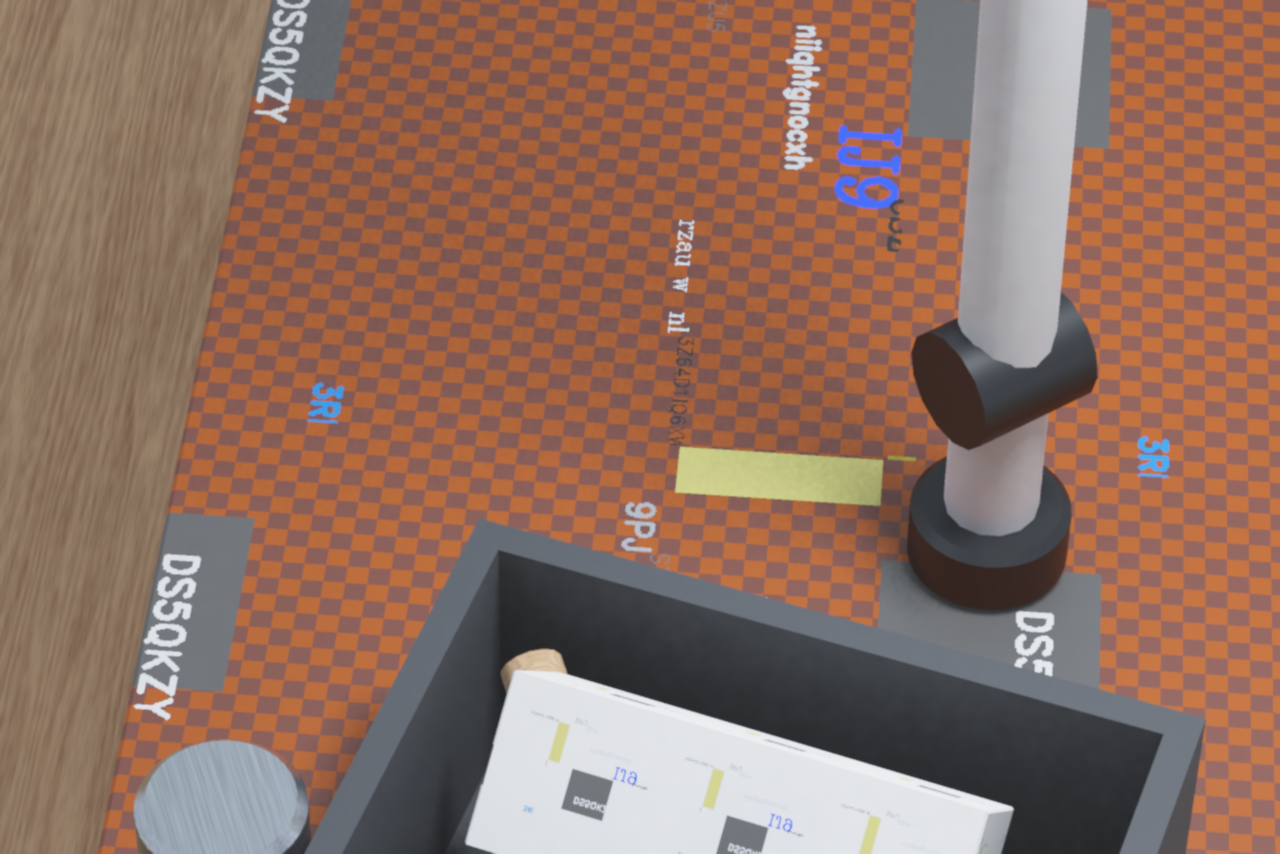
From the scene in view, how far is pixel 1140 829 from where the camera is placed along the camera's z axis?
1.770 meters

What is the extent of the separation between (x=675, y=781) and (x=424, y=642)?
14.0 cm

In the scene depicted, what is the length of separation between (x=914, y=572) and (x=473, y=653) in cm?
23.5

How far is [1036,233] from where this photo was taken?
186.0cm

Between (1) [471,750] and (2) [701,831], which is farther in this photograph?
(1) [471,750]

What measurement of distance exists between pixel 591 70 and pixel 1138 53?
26.2cm

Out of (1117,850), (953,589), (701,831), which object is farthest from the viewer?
(953,589)

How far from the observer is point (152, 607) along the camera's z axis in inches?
78.78

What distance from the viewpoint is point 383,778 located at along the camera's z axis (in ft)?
5.864

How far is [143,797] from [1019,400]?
0.400m

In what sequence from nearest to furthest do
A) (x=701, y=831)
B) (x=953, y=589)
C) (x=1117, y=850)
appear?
(x=701, y=831) → (x=1117, y=850) → (x=953, y=589)

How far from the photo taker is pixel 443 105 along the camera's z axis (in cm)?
221.9

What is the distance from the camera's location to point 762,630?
1842 millimetres

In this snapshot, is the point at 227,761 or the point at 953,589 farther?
the point at 953,589

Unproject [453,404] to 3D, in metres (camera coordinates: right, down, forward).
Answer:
(-0.083, -0.010, 2.085)

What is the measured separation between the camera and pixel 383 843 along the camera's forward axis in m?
1.812

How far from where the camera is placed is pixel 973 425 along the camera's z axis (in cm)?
192.2

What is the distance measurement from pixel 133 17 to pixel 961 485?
1576mm

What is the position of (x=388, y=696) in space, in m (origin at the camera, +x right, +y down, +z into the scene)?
(-0.097, 0.104, 1.812)

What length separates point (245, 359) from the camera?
210.3 cm

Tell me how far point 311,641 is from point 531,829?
0.865 feet

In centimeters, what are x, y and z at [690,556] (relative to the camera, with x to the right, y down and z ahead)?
(2.2, 5.6, 202.4)
